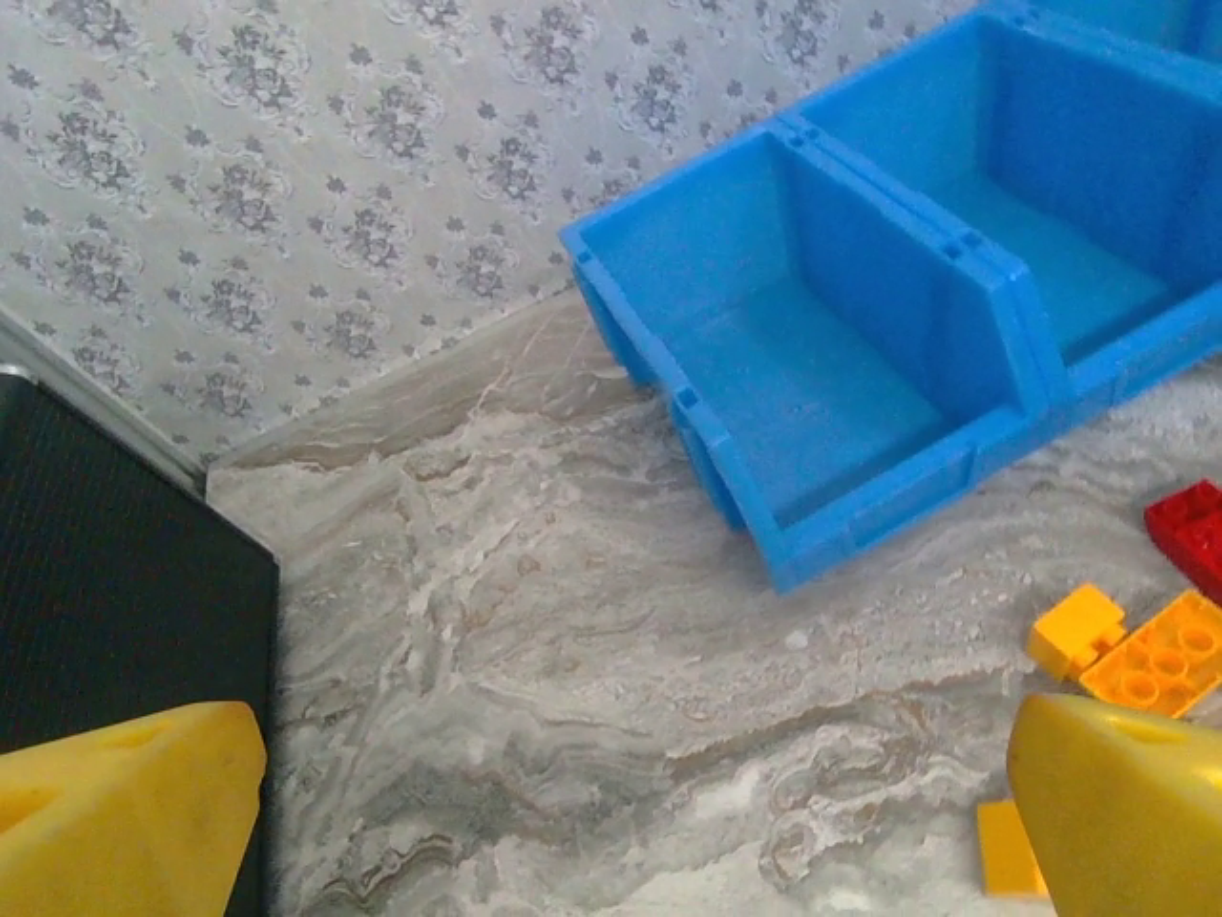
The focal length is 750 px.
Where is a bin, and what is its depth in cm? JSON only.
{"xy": [841, 325], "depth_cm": 48.6}
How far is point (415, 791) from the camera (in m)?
0.392
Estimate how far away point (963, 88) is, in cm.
48.1
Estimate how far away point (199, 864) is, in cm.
8.2
